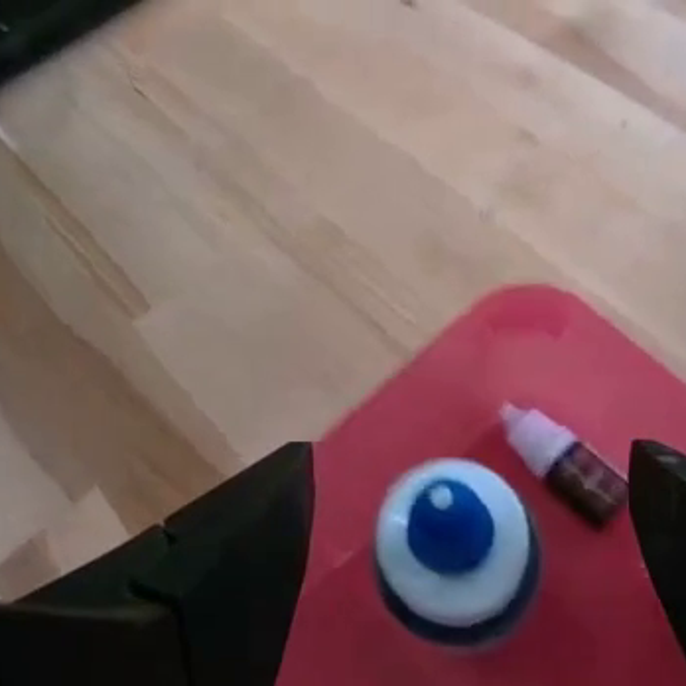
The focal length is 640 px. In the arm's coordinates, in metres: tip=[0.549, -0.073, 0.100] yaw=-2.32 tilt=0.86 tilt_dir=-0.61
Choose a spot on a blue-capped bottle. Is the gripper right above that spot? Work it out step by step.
Blue-capped bottle: pixel (458, 545)
Where the gripper would land: (484, 475)
Error right in the picture ≈ -0.004 m
Error up in the picture ≈ -0.013 m
Picture right, in the arm's axes = (cos(yaw), sin(yaw)) = (cos(-2.32), sin(-2.32)) = (-0.681, -0.732)
Picture up, in the arm's axes = (-sin(yaw), cos(yaw)) = (0.732, -0.681)
Move = error right * picture right + error up * picture up = -0.004 * (-0.681, -0.732) + (-0.013) * (0.732, -0.681) = (-0.007, 0.012) m
Goal = tip + move = (0.549, -0.073) + (-0.007, 0.012) = (0.542, -0.061) m
Length of the move = sqrt((-0.007)^2 + 0.012^2) = 0.014 m
Lined up (within 0.02 m)? 0.014 < 0.02, so yes
